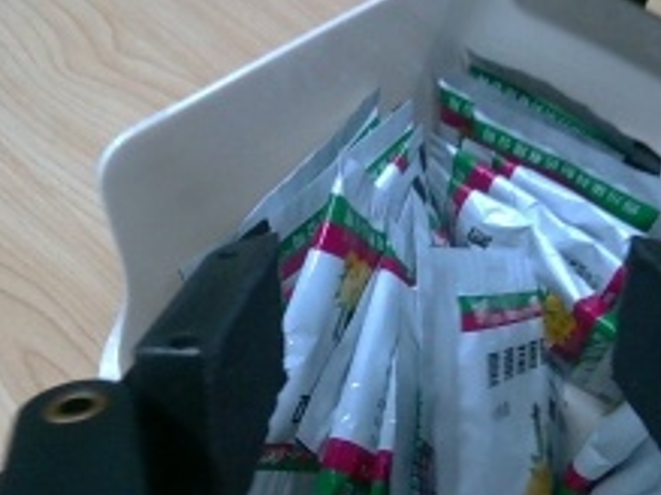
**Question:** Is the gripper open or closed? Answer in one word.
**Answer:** Open

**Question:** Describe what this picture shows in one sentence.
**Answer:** Two black gripper fingers reach over a white container full of small white packets with green and red bands, on a light wood-grain surface.

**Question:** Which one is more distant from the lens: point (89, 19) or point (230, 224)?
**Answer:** Point (89, 19)

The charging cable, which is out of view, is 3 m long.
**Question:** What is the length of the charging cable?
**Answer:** It is 3 m long.

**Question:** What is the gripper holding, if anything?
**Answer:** The gripper doesn't appear to be holding anything.

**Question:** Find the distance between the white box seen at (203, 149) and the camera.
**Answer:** Approx. 14.9 cm

